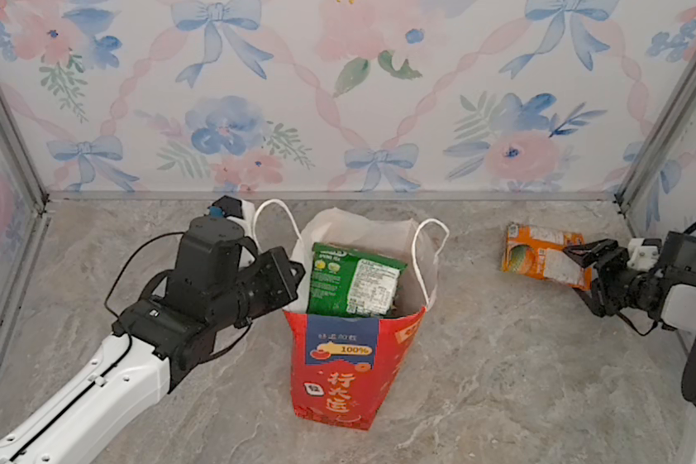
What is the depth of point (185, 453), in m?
0.900
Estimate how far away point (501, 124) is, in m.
1.145
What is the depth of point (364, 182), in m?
1.255
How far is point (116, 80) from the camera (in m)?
1.070
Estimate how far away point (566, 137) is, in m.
1.164
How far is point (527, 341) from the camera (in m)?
1.027
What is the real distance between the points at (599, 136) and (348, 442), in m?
0.746
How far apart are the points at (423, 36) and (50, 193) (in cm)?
78.6
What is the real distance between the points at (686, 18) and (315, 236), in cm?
70.2
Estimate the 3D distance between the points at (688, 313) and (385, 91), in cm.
58.9
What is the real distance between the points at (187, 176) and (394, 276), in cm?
59.0
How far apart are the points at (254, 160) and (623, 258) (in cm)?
67.5
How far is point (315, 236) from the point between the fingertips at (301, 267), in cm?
7.0
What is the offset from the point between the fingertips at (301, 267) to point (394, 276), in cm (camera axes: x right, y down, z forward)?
12.1, 1.2, -1.0
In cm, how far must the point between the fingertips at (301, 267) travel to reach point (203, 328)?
23.6
